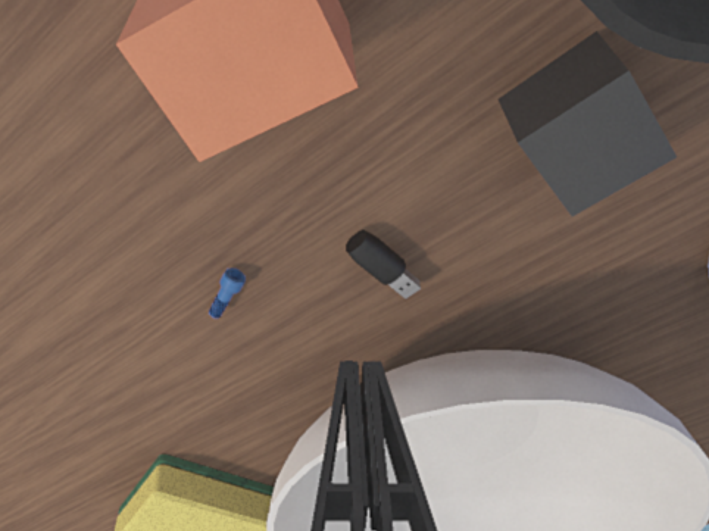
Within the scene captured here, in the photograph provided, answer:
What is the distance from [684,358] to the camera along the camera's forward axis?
0.326 m

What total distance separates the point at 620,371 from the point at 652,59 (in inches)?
6.23

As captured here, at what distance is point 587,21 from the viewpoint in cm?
21.7

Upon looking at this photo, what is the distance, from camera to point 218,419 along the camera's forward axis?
338 mm

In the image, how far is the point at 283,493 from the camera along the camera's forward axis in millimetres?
272

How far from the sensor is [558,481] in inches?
14.37

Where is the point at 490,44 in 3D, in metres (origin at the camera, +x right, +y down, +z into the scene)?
(0.042, -0.069, 0.219)

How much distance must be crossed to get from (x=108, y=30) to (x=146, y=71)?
1.88 inches

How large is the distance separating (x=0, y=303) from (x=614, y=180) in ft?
0.803

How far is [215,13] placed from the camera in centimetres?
16.3

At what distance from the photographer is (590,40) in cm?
21.8

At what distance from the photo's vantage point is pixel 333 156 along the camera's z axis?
0.241 meters

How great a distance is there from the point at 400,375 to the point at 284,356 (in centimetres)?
6.7

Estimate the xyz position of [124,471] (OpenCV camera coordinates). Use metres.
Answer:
(-0.131, 0.117, 0.365)

